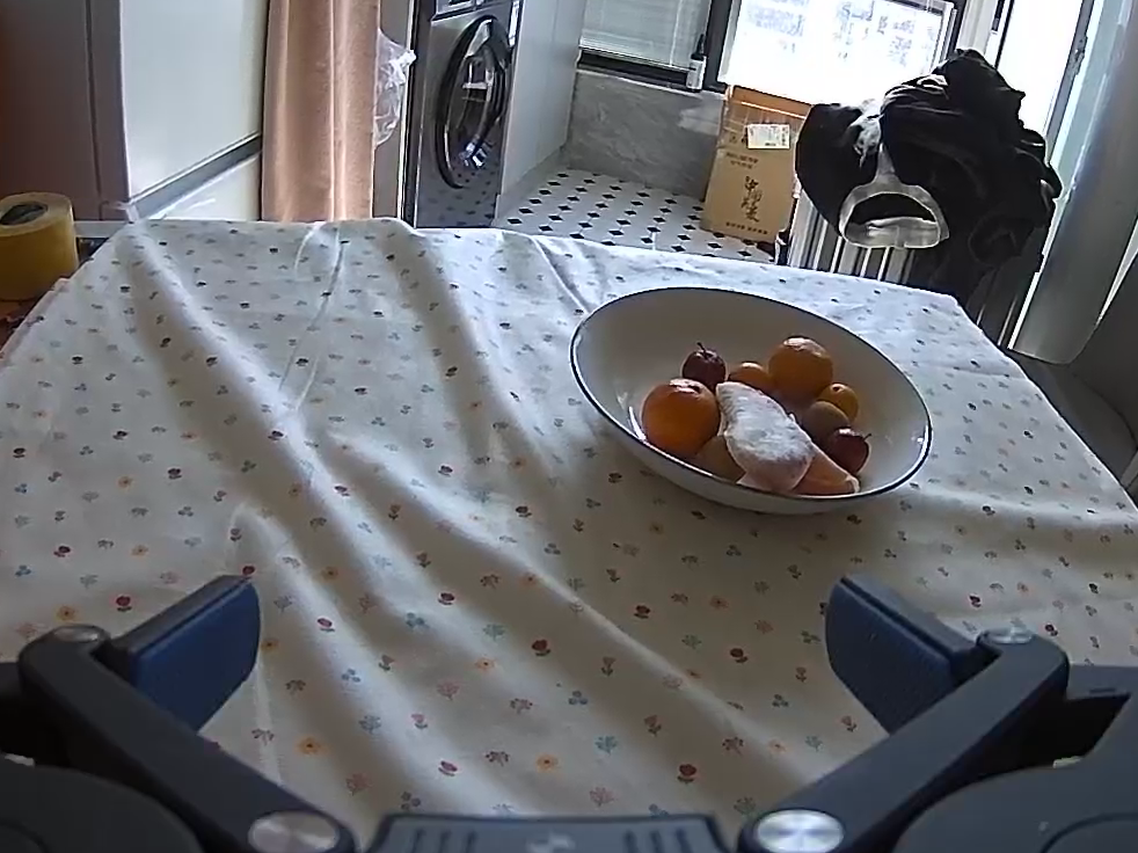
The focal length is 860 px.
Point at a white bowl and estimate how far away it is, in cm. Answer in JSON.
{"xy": [636, 340], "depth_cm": 51.2}
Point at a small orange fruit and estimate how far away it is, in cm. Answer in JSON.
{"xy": [675, 413], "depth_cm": 43.6}
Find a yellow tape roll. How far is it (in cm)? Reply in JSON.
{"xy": [24, 245], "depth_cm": 49.7}
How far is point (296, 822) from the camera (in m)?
0.060
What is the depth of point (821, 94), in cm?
278.7
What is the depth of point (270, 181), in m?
1.322
